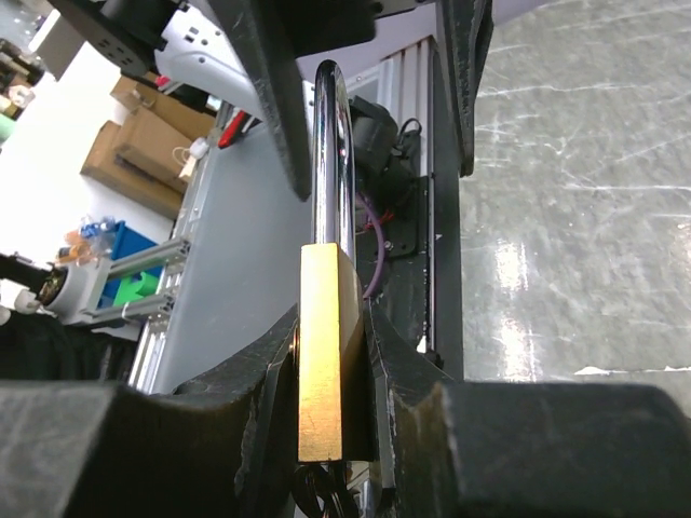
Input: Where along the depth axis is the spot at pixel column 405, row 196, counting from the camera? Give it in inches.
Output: 21.8
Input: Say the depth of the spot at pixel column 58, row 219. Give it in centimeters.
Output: 209.1
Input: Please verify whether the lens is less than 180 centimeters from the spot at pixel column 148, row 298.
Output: yes
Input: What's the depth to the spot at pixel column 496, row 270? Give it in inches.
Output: 17.9
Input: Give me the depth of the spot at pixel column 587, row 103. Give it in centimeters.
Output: 47.7
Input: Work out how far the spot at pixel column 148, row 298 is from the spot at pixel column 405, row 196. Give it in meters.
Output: 0.537
